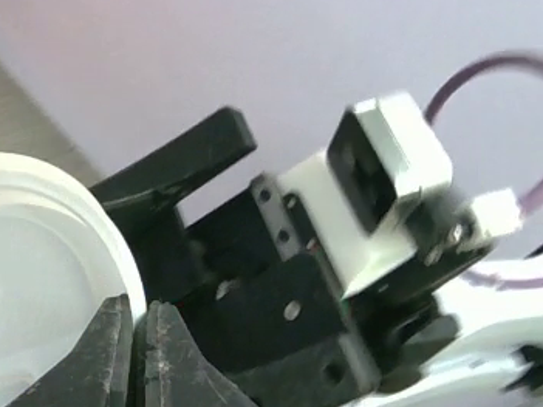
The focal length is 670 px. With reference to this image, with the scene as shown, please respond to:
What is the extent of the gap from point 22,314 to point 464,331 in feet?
1.087

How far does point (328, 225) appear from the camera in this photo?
279 millimetres

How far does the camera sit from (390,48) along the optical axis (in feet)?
2.394

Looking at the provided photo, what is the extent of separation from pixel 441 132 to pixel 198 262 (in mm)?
500

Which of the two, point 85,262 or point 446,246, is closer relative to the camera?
point 85,262

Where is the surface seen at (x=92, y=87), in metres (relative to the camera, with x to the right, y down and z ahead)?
(-0.227, -0.147, 0.827)

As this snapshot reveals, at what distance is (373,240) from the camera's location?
26.7cm

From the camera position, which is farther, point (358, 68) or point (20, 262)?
point (358, 68)

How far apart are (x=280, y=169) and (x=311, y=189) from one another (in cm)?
50.9

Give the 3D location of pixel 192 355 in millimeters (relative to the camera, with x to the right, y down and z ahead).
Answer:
(-13, 25, 110)

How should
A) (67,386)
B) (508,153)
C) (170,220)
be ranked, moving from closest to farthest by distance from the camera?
(67,386)
(170,220)
(508,153)

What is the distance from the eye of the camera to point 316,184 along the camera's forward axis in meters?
0.284

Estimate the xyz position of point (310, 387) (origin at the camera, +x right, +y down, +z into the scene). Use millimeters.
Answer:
(13, 67, 247)

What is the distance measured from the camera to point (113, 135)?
834 mm

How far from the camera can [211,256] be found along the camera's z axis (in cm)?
30.1

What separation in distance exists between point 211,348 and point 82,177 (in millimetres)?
565

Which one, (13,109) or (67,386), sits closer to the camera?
(67,386)

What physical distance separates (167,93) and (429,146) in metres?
0.587

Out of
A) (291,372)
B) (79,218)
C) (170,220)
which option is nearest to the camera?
(79,218)

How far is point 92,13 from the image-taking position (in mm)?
801

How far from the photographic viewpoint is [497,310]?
46.0 centimetres

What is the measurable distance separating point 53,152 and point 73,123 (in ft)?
0.247

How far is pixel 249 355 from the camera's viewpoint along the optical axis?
27.3 centimetres
